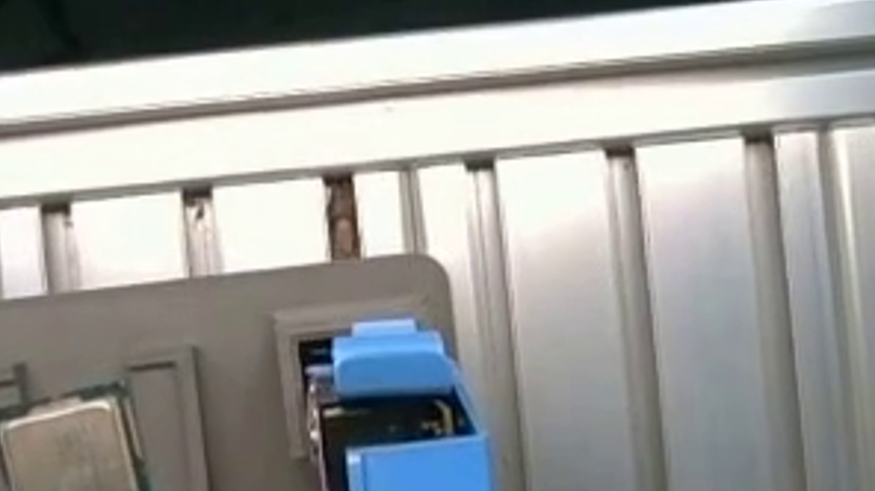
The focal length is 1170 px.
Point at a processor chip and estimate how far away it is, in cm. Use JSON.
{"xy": [72, 451], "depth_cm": 30.7}
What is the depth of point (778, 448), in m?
0.331
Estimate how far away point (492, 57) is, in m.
0.328
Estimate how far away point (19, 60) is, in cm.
114.7
